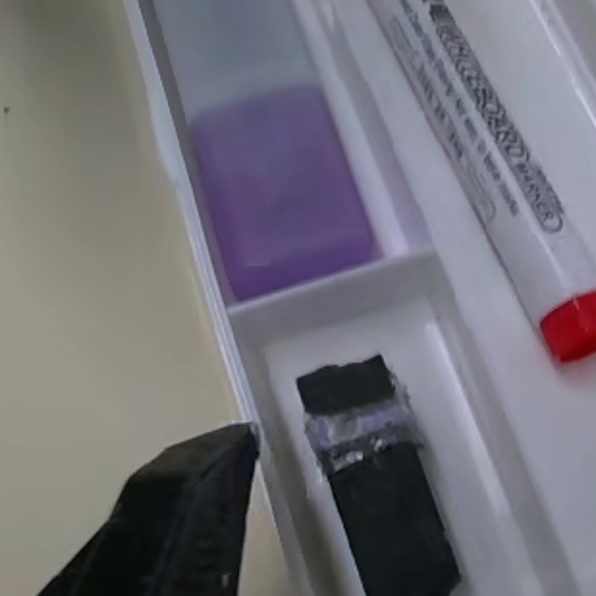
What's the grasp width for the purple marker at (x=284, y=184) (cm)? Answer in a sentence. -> The width across the purple marker at (x=284, y=184) works out to 2.7 centimeters.
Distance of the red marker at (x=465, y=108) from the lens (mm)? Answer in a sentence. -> The red marker at (x=465, y=108) has a depth from the camera of 137 millimeters.
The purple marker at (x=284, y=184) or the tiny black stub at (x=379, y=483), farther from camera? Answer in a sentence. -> From the camera's viewpoint, the farther of the purple marker at (x=284, y=184) and the tiny black stub at (x=379, y=483) is the purple marker.
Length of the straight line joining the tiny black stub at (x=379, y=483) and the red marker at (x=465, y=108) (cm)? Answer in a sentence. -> The actual distance between the tiny black stub at (x=379, y=483) and the red marker at (x=465, y=108) is close to 7.0 centimeters.
